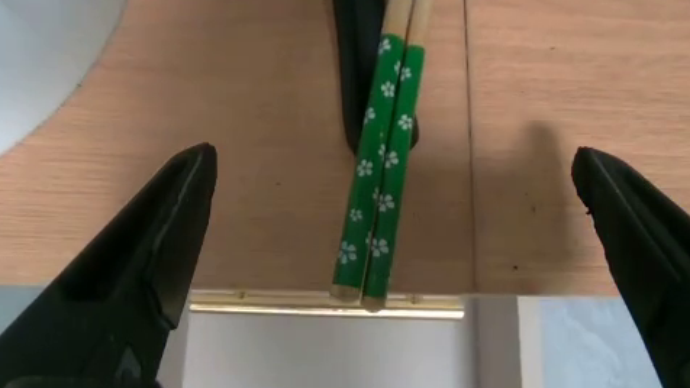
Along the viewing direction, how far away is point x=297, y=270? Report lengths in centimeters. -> 14.9 centimeters.
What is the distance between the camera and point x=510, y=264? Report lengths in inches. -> 5.8 inches.
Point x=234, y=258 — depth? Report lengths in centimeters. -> 15.0 centimeters.
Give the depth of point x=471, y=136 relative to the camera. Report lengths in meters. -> 0.160 meters.
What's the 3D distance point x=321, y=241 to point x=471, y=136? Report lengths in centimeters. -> 6.2 centimeters.
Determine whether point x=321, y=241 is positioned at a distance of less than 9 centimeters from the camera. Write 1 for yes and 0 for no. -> 0
